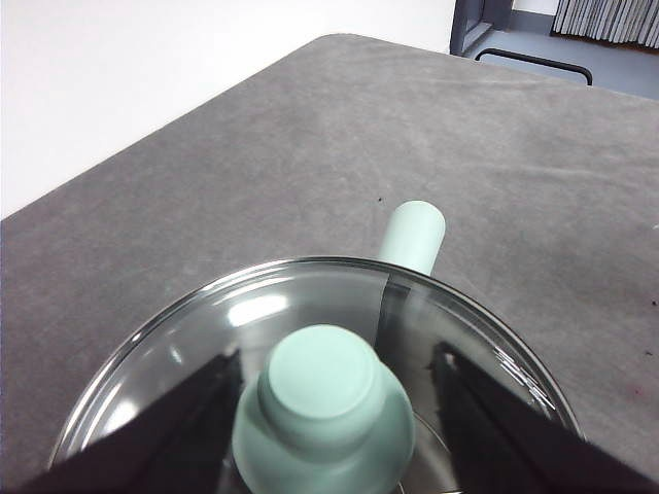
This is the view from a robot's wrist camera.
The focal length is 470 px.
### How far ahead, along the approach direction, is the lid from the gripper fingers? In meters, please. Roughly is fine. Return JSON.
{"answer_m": 0.07}

